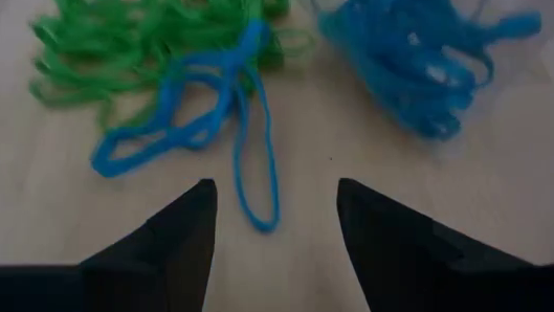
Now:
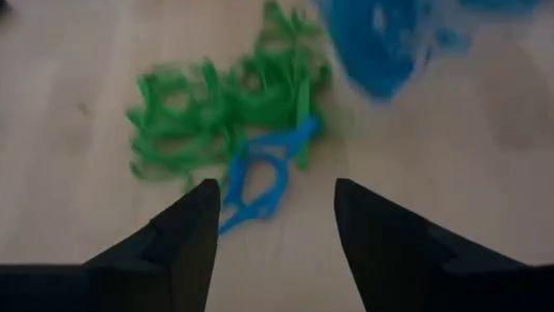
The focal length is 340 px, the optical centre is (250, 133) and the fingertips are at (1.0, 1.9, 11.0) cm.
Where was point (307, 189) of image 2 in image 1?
[254, 116]
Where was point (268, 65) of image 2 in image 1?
out of view
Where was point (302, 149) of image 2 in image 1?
[250, 71]
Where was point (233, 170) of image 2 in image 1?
[164, 93]
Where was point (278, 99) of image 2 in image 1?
[225, 19]
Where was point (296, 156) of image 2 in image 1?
[243, 79]
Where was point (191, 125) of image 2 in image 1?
[117, 43]
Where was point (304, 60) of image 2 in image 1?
out of view
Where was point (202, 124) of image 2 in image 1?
[132, 42]
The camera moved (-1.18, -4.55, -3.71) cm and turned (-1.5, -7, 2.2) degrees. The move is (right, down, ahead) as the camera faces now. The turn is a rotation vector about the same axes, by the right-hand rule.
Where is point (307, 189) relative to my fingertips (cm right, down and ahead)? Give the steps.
Same point in image 1: (254, 116)
Lens distortion: small
With the camera's turn undone = (254, 116) rotated by (1.5, 7, -2.2) degrees = (295, 106)
Disparity in y = 106 - 189 = -83 px
Pixels from centre = 106 - 133 = -27 px
Depth = (focal length × move down - pixels from centre × move ahead) / disparity = (340 × (-4.55) - (-27) × (-3.71)) / (-83) = (-1547 - 100.17) / (-83) = -1647.17 / (-83) = 19.8 cm
Right of the camera = (x - centre x) × depth / focal length = (307 - 250) × 19.8 / 340 = 3.3 cm
Down from the camera = (y - centre y) × depth / focal length = (189 - 133) × 19.8 / 340 = 3.3 cm
Offset = (right, down, depth) - fingertips = (3.3, 3.3, 19.8) - (1.0, 1.9, 11.0) = (2.3, 1.4, 8.8) cm
Between the fingers? no
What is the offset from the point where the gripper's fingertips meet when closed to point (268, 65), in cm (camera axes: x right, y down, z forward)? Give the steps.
Same point in image 1: out of view, so can't triangulate
Depth ≈ 23.1 cm
Right of the camera = (x - centre x) × depth / focal length = (268 - 250) × 23.1 / 340 = 1.2 cm
Down from the camera = (y - centre y) × depth / focal length = (65 - 133) × 23.1 / 340 = -4.6 cm
Offset = (right, down, depth) - fingertips = (1.2, -4.6, 23.1) - (1.0, 1.9, 11.0) = (0.2, -6.5, 12.1) cm
Between the fingers? no
